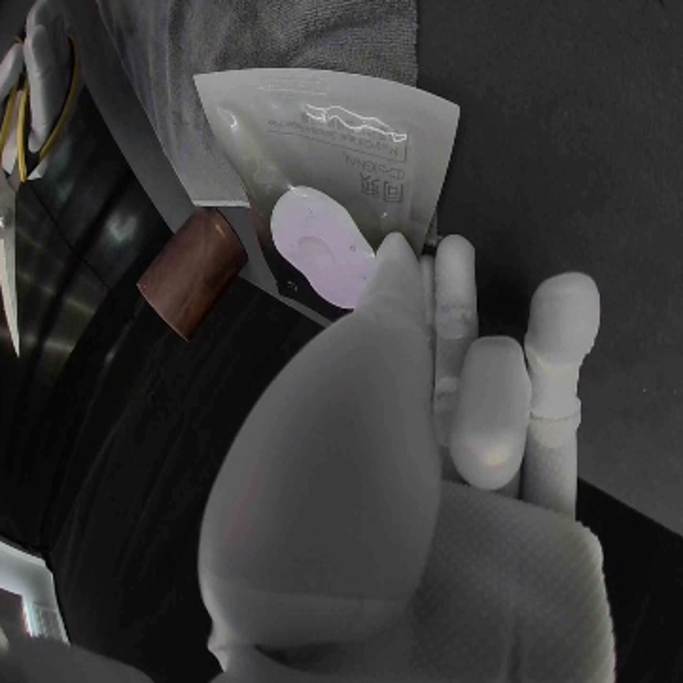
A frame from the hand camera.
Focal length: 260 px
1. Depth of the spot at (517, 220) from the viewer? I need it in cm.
7.5 centimeters
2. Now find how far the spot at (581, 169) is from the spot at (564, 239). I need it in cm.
2.3 centimeters
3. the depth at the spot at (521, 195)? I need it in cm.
6.8 centimeters
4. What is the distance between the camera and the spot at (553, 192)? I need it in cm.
5.8 centimeters
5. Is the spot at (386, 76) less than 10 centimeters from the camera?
yes
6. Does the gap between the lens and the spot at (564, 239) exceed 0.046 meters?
yes
